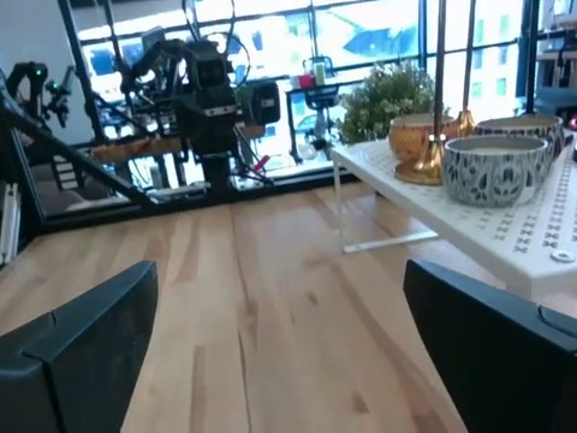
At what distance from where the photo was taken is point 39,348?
0.191 feet

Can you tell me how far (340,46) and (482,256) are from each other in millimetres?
3616

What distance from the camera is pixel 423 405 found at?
0.29 metres

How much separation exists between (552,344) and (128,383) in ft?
0.27

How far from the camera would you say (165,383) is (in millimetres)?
323

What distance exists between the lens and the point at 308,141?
3.43 meters

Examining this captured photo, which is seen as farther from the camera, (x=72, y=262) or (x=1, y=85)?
(x=1, y=85)

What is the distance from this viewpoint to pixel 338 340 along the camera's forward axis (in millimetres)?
356

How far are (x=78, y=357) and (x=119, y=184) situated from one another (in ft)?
2.30

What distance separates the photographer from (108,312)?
0.241 ft

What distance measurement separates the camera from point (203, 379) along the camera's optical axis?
325mm

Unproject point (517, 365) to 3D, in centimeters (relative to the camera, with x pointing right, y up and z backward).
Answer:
(4.0, -2.6, -7.3)

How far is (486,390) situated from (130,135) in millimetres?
1734

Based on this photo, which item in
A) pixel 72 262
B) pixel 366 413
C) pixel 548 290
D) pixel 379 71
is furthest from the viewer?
pixel 379 71

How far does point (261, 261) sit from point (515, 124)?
31.1cm

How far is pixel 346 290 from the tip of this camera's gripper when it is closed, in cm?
33.1

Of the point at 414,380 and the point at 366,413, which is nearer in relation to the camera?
the point at 366,413

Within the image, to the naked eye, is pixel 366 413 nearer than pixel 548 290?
No

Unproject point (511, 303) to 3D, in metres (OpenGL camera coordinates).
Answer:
(0.044, -0.017, -0.081)

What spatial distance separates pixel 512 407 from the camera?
75 mm

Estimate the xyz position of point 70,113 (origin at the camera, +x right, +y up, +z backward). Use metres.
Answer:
(-1.136, 0.536, -1.944)

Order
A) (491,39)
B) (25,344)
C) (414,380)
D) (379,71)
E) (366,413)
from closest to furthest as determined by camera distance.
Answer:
(25,344) < (366,413) < (414,380) < (379,71) < (491,39)

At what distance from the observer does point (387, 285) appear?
43.2 cm

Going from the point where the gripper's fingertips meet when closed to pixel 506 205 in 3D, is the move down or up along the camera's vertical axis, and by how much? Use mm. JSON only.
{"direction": "up", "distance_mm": 26}

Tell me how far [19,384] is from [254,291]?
401mm

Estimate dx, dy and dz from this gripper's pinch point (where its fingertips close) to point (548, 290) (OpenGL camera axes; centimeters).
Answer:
(11.6, -1.5, -7.8)

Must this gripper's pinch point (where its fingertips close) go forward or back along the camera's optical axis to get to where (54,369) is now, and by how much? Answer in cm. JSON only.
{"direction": "back", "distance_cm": 5.3}
